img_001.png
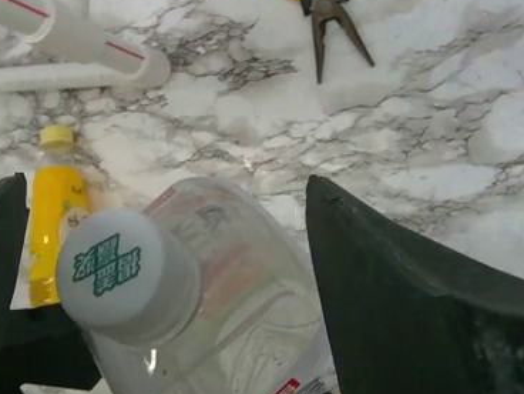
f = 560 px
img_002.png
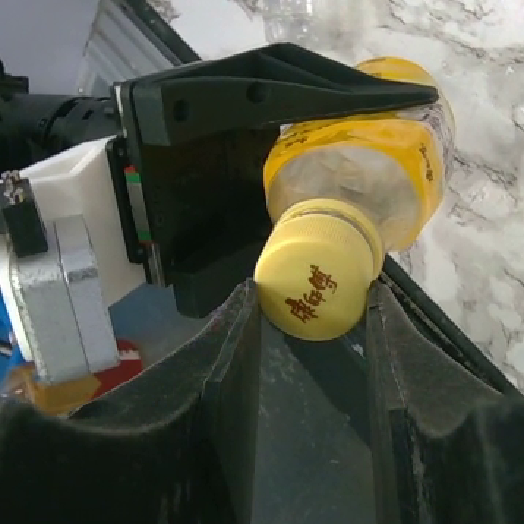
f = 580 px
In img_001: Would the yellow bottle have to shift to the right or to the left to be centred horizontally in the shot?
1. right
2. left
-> 1
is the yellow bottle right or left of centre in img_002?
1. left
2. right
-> 2
